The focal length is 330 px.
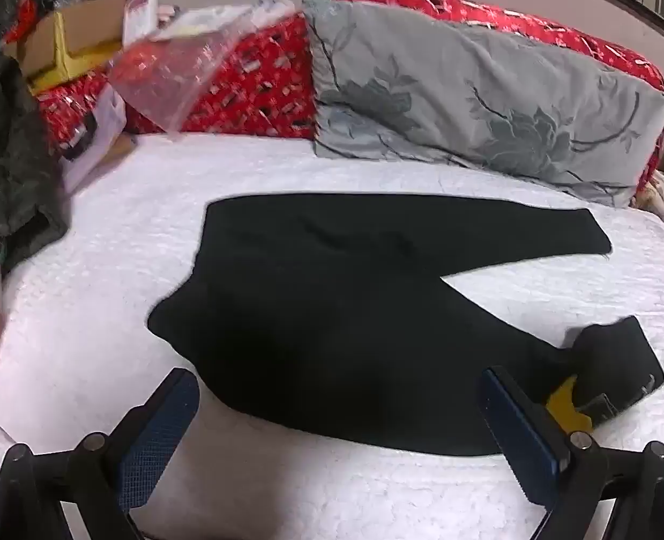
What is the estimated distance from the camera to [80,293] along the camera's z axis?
0.300 meters

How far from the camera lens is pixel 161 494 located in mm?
179

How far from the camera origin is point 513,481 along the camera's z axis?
18.9 centimetres

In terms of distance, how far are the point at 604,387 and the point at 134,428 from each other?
354 millimetres

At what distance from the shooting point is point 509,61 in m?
0.356

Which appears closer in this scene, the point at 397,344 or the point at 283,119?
the point at 397,344

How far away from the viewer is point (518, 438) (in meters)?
0.070

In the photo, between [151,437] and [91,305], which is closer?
[151,437]

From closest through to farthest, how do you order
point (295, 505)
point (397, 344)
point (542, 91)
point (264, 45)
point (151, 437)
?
point (151, 437) < point (295, 505) < point (397, 344) < point (542, 91) < point (264, 45)

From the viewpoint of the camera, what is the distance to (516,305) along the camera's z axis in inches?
11.61

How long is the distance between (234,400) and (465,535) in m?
0.205

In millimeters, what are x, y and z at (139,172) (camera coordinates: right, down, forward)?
(-341, -171, 495)

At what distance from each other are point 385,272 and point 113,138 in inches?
20.02

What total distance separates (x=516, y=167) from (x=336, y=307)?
1.361 feet

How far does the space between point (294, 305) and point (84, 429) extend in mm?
226

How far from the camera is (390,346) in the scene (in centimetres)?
25.6

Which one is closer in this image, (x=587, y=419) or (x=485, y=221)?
(x=587, y=419)

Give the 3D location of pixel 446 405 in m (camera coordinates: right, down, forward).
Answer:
(0.086, 0.102, 0.224)

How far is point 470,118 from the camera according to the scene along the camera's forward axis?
42.7cm

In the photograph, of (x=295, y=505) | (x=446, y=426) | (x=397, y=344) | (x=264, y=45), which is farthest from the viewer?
(x=264, y=45)

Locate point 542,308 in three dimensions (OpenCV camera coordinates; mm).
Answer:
(218, 39, 293)

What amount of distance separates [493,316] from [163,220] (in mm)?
398

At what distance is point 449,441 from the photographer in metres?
0.208
